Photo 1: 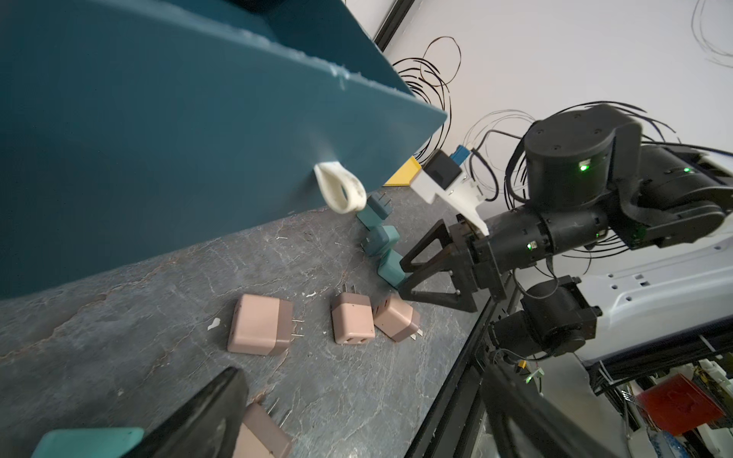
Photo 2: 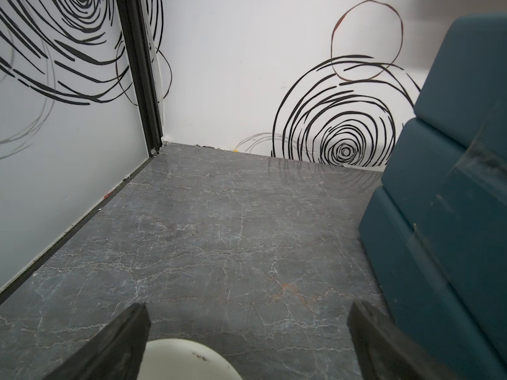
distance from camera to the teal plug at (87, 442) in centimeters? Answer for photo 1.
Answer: Somewhere near 12.8 cm.
